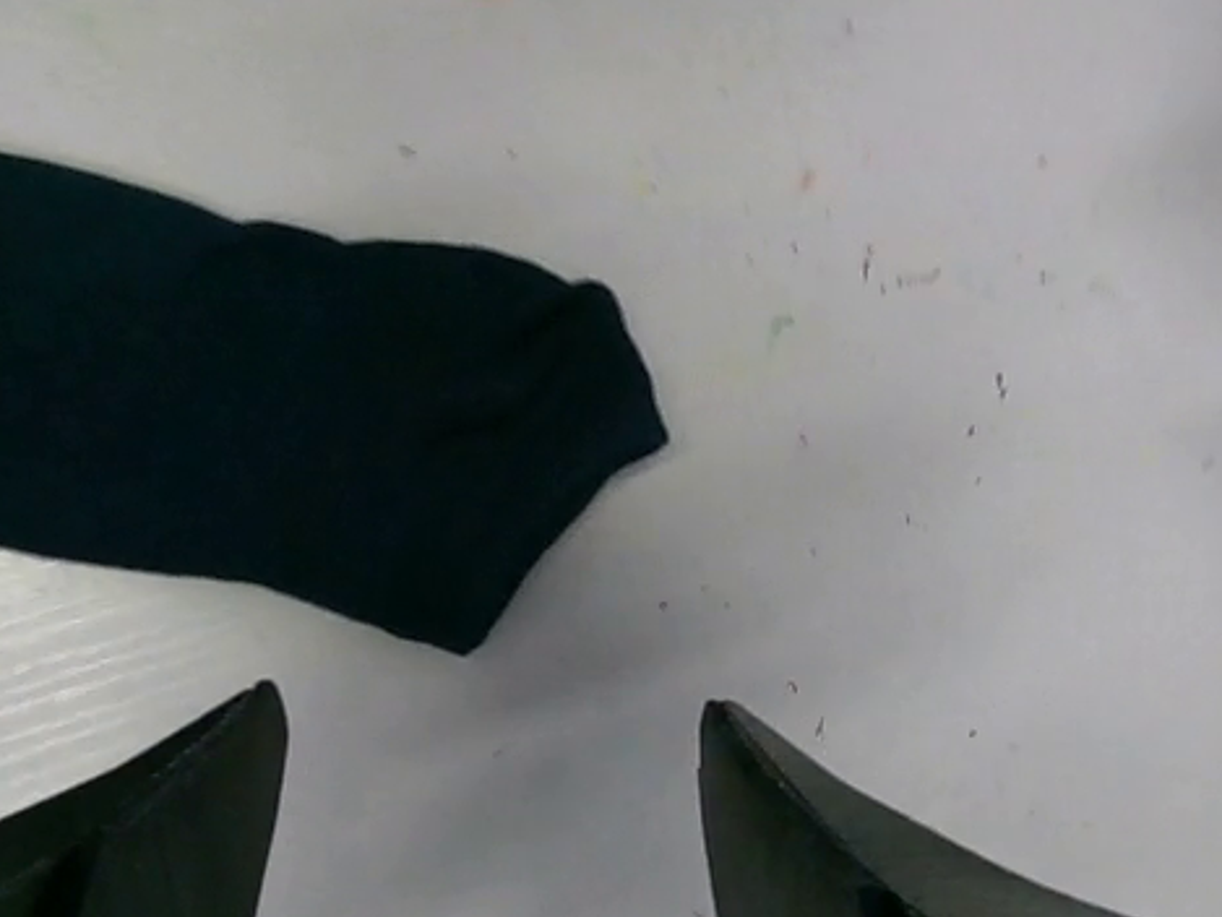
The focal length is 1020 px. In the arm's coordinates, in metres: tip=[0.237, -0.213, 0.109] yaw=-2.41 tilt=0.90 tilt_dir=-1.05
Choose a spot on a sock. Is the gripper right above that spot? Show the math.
Sock: pixel (3, 350)
Going straight down, the gripper lands at: (400, 667)
Error right in the picture ≈ -0.085 m
Error up in the picture ≈ 0.068 m
Picture right, in the arm's axes = (cos(yaw), sin(yaw)) = (cos(-2.41), sin(-2.41)) = (-0.744, -0.668)
Picture up, in the arm's axes = (-sin(yaw), cos(yaw)) = (0.668, -0.744)
Move = error right × picture right + error up × picture up = -0.085 × (-0.744, -0.668) + 0.068 × (0.668, -0.744) = (0.109, 0.006) m
Goal = tip + move = (0.237, -0.213) + (0.109, 0.006) = (0.346, -0.207) m
Distance to move = √(0.109² + 0.006²) = 0.109 m
Lined up (within 0.02 m)? 0.109 ≥ 0.02, so no
